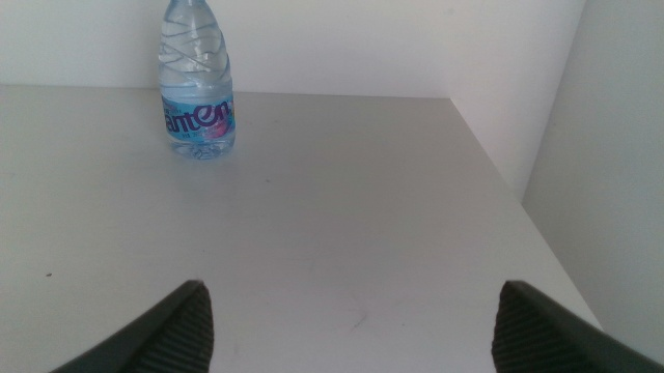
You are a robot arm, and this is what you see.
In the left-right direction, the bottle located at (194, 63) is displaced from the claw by 131 millimeters to the left.
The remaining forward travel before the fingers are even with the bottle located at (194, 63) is 335 millimeters.
